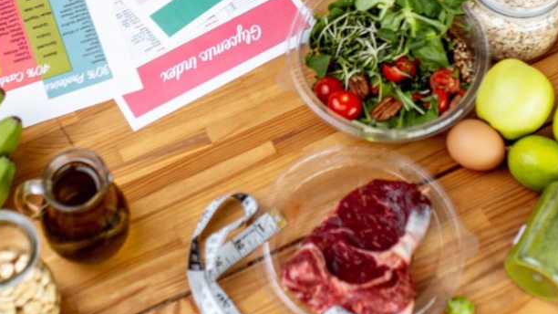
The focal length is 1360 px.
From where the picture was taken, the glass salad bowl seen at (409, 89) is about 4.0 feet away.
